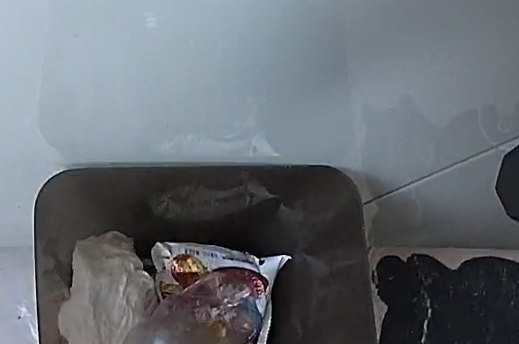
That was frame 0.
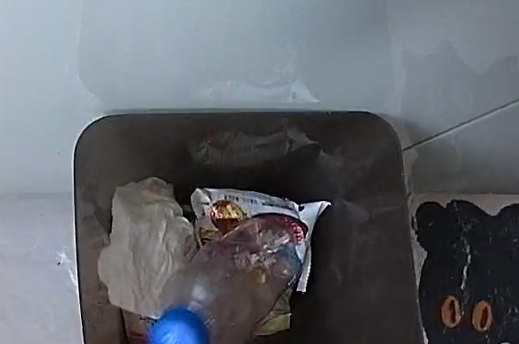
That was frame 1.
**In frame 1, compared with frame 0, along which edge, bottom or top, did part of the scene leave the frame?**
Top

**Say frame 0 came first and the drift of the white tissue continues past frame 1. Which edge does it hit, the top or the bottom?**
The top

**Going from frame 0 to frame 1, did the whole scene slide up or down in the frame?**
Up

